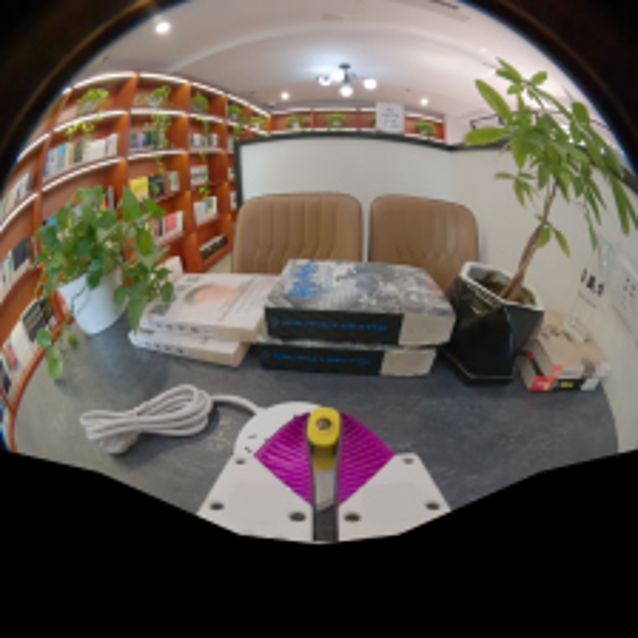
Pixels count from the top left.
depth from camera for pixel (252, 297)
Roughly 34.3 cm
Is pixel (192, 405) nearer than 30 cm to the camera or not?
Yes
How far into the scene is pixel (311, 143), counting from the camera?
Roughly 103.7 cm
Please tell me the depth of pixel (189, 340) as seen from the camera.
Roughly 30.0 cm
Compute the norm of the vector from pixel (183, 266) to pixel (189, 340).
Roughly 244.3 cm
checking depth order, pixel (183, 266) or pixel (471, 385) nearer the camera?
Pixel (471, 385)
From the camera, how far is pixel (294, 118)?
Roughly 339.6 cm
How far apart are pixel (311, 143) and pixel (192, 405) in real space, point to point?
Roughly 127.5 cm
